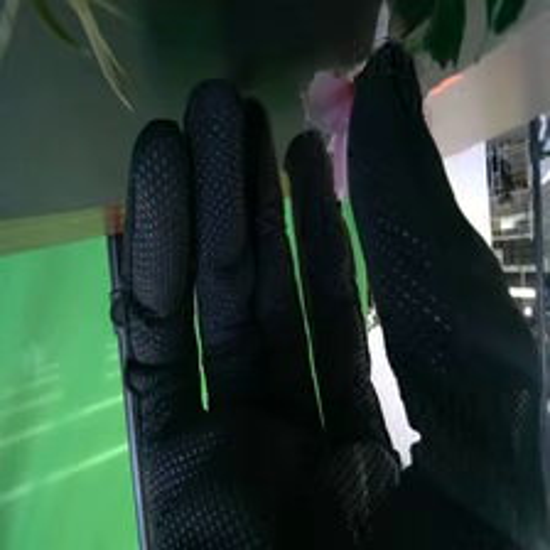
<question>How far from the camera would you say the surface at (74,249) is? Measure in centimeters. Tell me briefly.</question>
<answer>The range from the camera to the surface at (74,249) is 100.2 cm.</answer>
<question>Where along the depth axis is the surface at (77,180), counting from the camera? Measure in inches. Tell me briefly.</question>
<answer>The camera sees the surface at (77,180) at a depth of 6.9 in.</answer>
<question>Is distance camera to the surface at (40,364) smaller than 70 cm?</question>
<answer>no</answer>
